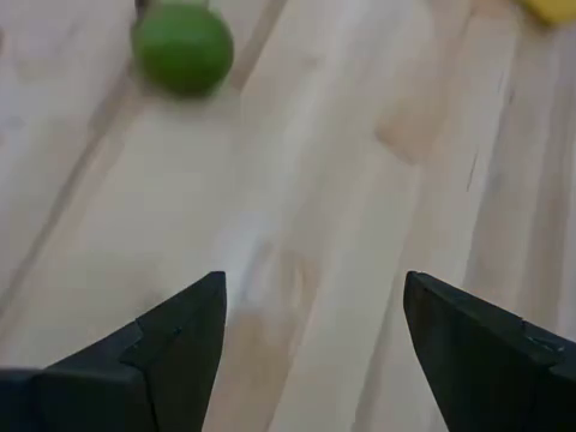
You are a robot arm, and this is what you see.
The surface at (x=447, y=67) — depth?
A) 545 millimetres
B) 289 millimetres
B) 289 millimetres
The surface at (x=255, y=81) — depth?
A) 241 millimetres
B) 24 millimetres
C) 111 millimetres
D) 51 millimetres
A) 241 millimetres
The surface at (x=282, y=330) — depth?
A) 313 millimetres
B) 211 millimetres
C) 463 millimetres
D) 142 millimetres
B) 211 millimetres
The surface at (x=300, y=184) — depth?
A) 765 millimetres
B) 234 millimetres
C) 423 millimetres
B) 234 millimetres
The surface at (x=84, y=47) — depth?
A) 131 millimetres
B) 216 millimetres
B) 216 millimetres
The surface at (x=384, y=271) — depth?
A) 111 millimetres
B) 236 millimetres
B) 236 millimetres
